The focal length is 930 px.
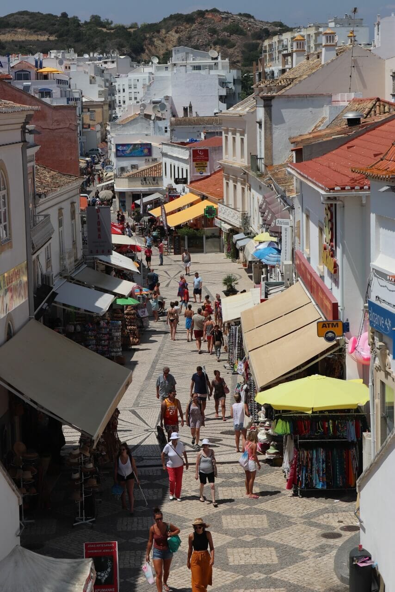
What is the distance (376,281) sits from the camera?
12547 mm

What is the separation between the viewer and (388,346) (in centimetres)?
1191

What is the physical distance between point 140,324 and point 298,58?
87.9 feet

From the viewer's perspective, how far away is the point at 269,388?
1778 centimetres

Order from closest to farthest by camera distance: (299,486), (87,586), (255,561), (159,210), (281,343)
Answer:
1. (87,586)
2. (255,561)
3. (299,486)
4. (281,343)
5. (159,210)

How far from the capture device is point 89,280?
1201 inches

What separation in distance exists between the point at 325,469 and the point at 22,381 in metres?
5.20

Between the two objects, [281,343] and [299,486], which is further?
[281,343]

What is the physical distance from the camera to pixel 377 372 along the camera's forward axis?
12680 mm

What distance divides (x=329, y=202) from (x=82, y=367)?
559 centimetres

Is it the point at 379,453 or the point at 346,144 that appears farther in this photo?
the point at 346,144

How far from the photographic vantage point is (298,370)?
699 inches

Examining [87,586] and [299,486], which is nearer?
[87,586]

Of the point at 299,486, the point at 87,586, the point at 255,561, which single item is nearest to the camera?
the point at 87,586

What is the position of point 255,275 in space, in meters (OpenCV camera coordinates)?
(2.39, -0.84, 38.62)

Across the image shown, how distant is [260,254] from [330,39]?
61.8 feet

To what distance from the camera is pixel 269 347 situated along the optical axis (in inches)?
787

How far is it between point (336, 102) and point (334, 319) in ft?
65.2

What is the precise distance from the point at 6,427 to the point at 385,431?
7127 mm

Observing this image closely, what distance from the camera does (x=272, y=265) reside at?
35.3 meters

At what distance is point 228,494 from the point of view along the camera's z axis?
52.1 feet

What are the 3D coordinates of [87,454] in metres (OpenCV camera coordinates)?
(-1.79, 2.58, 15.12)

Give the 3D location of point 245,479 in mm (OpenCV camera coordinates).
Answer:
(846, 3248, 16438)
